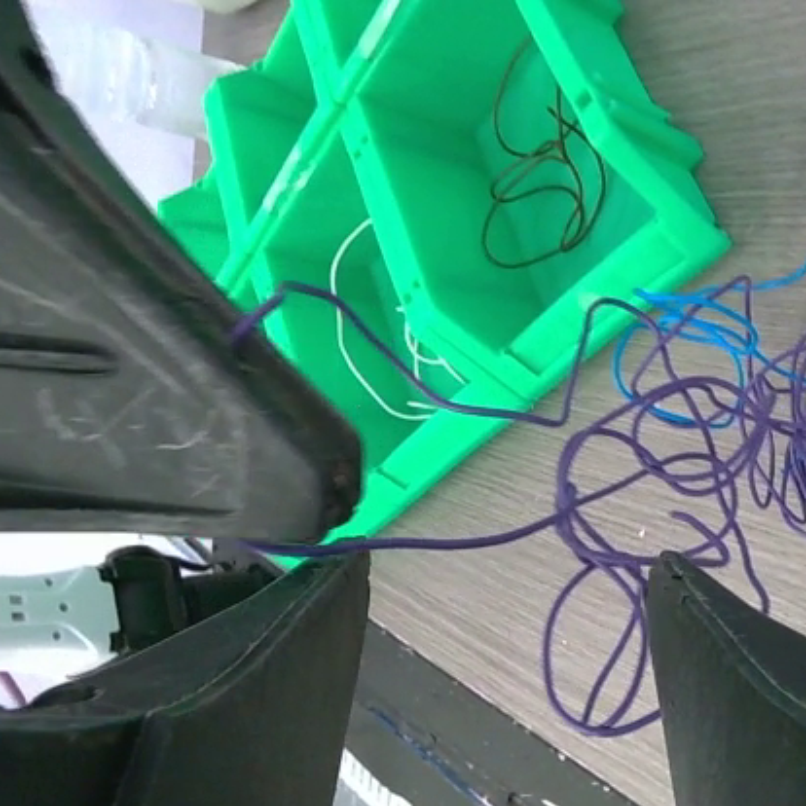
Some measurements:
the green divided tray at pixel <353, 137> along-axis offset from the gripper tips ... 286 mm.
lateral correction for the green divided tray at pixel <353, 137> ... Left: 81 mm.
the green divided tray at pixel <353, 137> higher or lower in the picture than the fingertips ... Higher.
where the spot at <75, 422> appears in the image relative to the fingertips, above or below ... Above.
